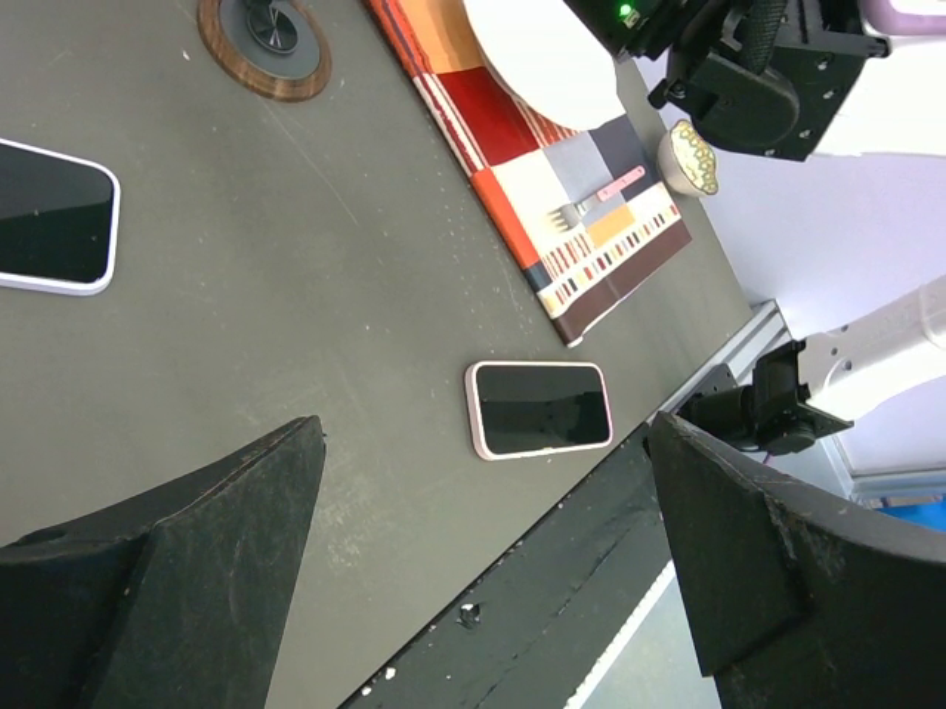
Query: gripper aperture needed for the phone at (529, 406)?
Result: Probably around 7.5 cm.
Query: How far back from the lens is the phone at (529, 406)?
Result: 46.8 cm, roughly.
